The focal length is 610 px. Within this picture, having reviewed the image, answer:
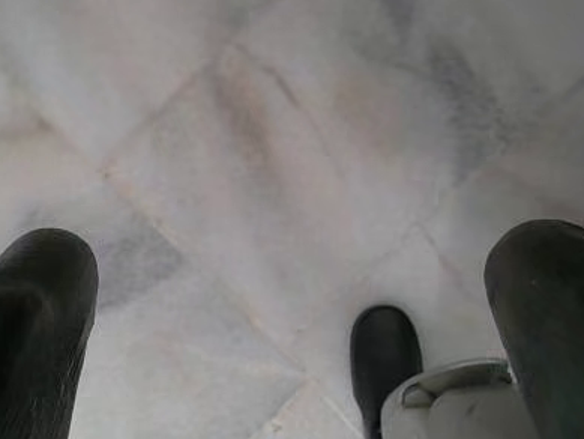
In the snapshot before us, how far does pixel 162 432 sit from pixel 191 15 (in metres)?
0.426

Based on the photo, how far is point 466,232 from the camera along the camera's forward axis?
2.000 ft

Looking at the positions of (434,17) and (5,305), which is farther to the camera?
(434,17)

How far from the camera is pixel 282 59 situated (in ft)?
2.029

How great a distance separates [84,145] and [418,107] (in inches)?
13.44

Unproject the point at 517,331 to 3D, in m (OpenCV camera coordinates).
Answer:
(0.034, 0.017, 0.093)

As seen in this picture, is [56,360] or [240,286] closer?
[56,360]

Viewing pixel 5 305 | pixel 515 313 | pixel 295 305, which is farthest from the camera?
pixel 295 305

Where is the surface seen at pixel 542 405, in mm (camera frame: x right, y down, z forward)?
(34, 25, 84)

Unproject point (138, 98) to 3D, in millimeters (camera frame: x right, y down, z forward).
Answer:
(-158, -125, 620)

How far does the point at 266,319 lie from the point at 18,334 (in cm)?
54.7

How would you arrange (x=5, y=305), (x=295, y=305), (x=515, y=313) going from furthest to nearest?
(x=295, y=305), (x=515, y=313), (x=5, y=305)

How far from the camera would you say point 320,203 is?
61.3cm

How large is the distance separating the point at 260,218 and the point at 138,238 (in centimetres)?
12.7

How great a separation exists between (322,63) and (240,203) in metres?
0.163

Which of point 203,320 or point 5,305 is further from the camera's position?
point 203,320

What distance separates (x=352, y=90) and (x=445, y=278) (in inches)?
8.17

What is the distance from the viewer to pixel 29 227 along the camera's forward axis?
61.8cm

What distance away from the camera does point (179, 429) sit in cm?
60.6

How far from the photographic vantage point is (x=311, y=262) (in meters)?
0.610

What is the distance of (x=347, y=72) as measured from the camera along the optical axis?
2.025ft

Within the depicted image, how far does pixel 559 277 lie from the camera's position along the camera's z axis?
86 millimetres

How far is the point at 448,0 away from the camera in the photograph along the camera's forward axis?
619mm
